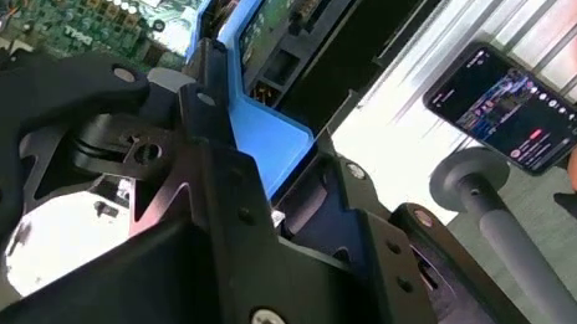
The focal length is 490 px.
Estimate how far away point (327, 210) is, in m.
0.12
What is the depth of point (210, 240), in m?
0.07
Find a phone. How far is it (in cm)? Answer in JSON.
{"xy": [488, 96], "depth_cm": 46.3}
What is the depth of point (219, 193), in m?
0.08
